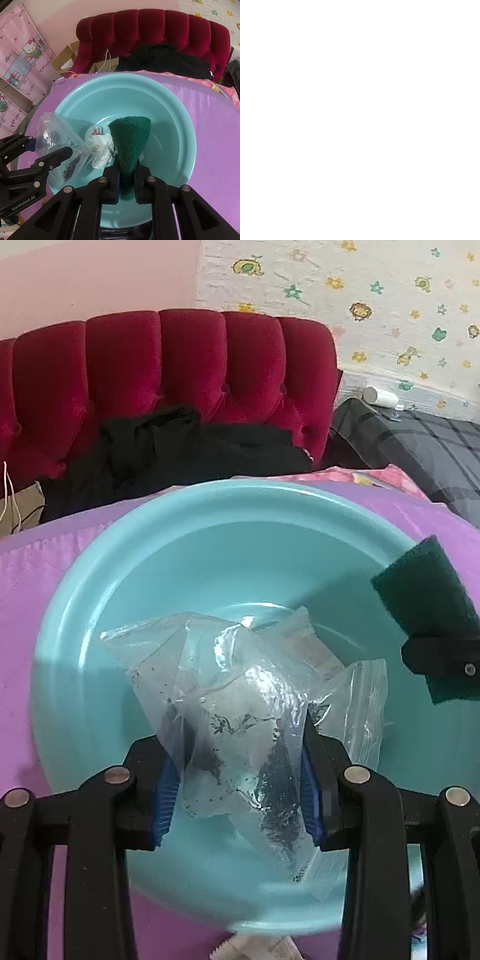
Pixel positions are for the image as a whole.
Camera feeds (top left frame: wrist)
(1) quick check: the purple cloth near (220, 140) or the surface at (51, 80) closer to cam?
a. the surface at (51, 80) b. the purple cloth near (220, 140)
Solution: b. the purple cloth near (220, 140)
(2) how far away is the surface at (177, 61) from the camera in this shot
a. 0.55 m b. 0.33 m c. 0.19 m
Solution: a. 0.55 m
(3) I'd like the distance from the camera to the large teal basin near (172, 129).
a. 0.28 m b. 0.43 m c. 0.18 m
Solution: c. 0.18 m
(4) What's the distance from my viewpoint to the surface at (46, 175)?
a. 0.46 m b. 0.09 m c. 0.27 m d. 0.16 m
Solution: b. 0.09 m
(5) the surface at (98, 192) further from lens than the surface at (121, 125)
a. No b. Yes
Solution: a. No
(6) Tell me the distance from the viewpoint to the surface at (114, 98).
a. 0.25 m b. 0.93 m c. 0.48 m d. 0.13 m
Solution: a. 0.25 m
